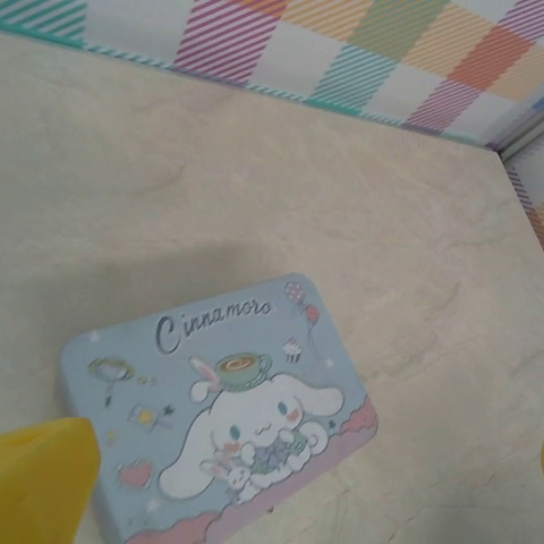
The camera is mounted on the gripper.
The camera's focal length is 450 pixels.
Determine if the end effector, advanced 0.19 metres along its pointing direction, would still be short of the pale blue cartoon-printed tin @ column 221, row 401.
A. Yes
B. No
B.

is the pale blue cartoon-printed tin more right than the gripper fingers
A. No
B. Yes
A.

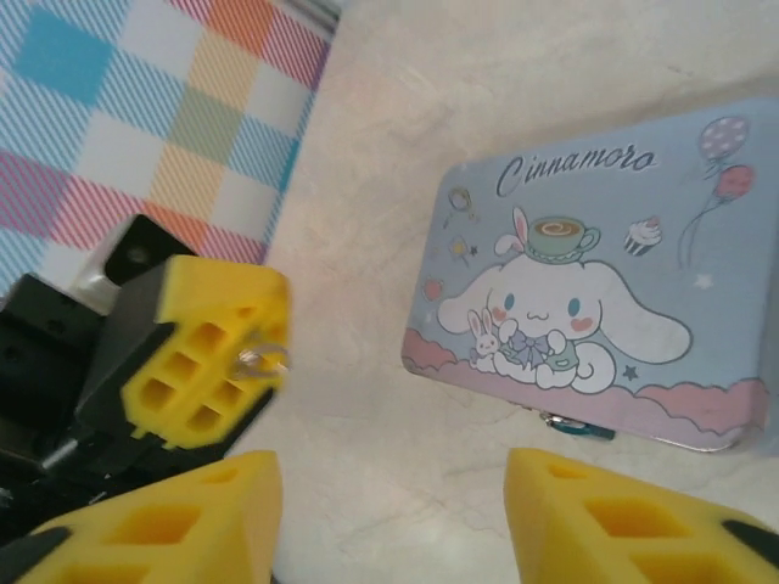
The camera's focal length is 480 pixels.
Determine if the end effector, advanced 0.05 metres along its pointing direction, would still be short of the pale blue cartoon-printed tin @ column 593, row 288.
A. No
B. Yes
B.

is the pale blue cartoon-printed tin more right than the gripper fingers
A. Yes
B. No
A.

